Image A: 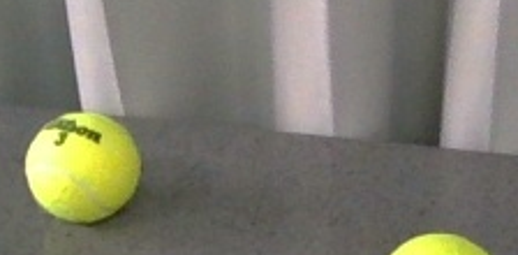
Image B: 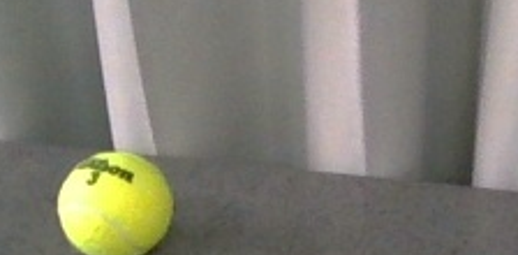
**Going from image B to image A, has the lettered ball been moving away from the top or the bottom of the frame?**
the bottom

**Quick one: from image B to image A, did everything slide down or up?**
up

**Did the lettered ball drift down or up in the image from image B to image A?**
up

